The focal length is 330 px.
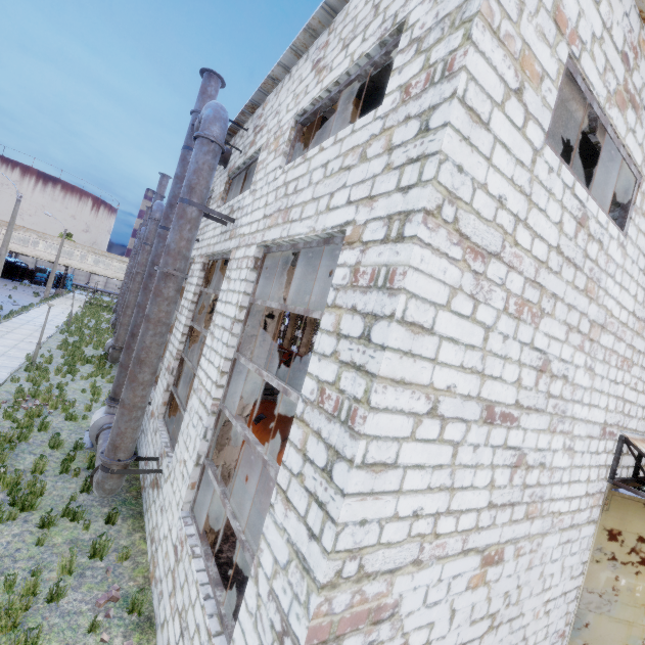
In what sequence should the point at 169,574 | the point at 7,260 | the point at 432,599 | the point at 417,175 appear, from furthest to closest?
1. the point at 7,260
2. the point at 169,574
3. the point at 432,599
4. the point at 417,175

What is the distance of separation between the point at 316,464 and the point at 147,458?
22.9ft

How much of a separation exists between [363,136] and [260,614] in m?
5.34

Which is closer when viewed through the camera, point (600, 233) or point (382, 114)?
point (382, 114)

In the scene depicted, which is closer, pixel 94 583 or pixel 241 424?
pixel 241 424

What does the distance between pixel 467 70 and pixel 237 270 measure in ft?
16.7

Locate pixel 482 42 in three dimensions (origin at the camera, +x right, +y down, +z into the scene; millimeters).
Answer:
(1426, -2488, 2897)

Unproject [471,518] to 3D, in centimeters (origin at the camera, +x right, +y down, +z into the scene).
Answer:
(175, 230, 384)

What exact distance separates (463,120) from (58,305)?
48064 mm

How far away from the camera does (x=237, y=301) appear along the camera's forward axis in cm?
629

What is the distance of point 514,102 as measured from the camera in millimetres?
3245

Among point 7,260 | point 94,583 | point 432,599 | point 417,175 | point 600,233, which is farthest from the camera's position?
point 7,260

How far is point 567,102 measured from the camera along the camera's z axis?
168 inches

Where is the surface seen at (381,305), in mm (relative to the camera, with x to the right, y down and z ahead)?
(532, -156, 2940)

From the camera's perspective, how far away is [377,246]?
3.19 m

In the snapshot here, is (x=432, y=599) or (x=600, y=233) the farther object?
(x=600, y=233)

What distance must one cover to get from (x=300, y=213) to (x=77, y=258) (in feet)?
279

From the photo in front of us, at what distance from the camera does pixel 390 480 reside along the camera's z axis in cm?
302

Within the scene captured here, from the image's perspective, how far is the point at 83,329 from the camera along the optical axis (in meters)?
28.6

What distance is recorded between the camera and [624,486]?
6020mm

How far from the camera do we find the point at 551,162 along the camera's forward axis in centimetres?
374

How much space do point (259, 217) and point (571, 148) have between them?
24.7ft

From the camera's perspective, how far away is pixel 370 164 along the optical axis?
3.64 meters
